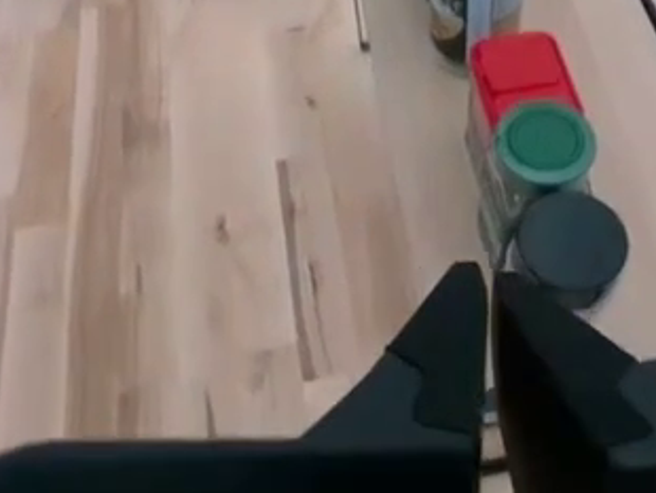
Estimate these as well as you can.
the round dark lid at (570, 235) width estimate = 4.4 centimeters.
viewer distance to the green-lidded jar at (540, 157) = 29.6 centimeters.
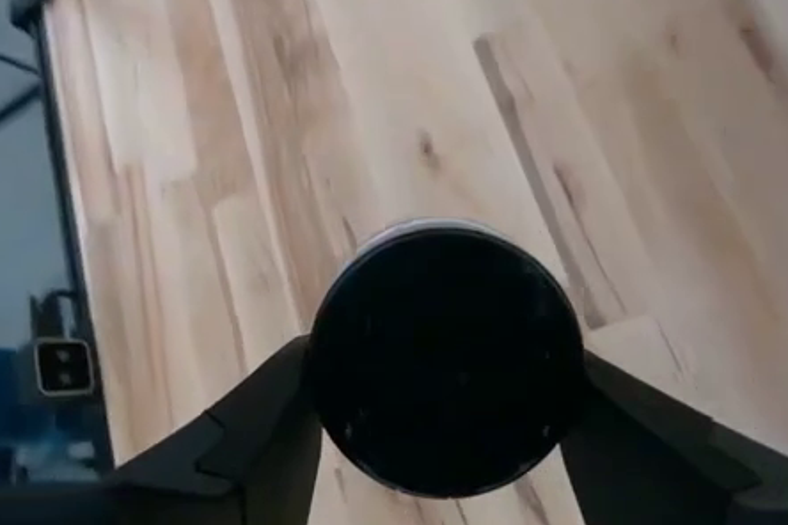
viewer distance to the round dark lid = 9.0 centimeters.
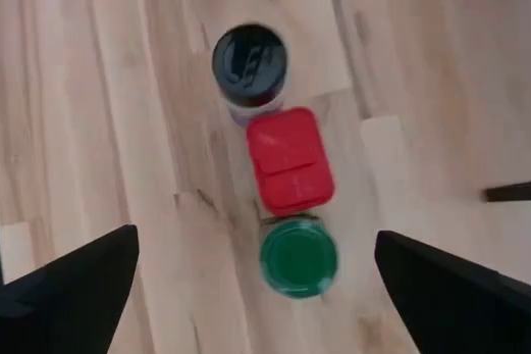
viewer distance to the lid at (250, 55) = 18.8 centimeters.
